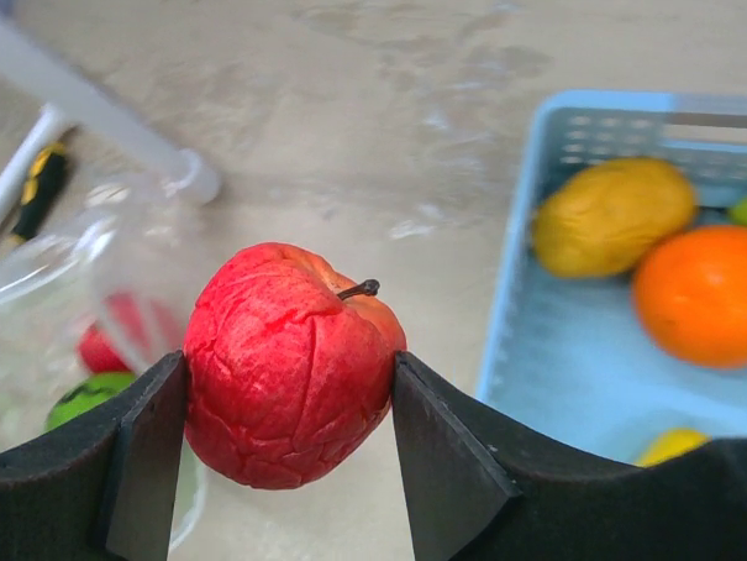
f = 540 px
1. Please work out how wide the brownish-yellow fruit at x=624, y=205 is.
Looks like 0.057 metres.
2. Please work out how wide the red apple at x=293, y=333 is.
Looks like 0.058 metres.
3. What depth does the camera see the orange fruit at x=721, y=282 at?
0.260 metres or so.
